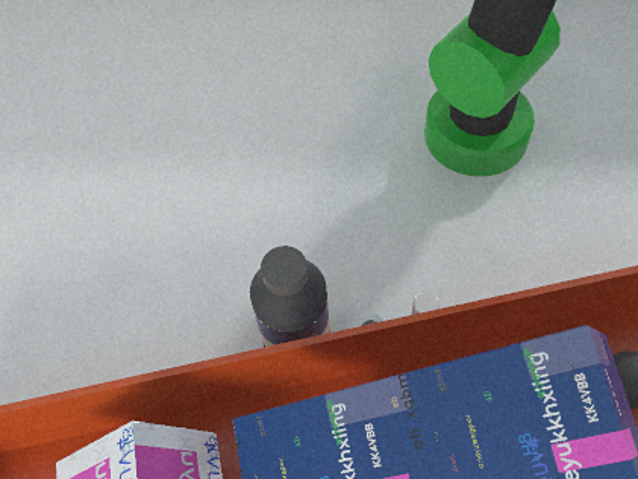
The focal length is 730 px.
(1) Estimate the camera's range to the bottle at [288, 297]. Use centimeters.
Solution: 47.5
(2) How far off is the bottle at [288, 297] from point [144, 467]? Use centimeters.
Solution: 13.5
(3) Ranking point [308, 246] and point [308, 364] by distance from the camera, which comes out farther?
Solution: point [308, 246]
(4) From where this photo was taken, how far away is point [184, 410]? Use centimeters.
Solution: 53.2
(5) What's the depth to point [278, 114]? Use centimeters.
Solution: 68.1
(6) Identify the one closer to the camera: point [144, 467] or point [475, 420].
Solution: point [475, 420]
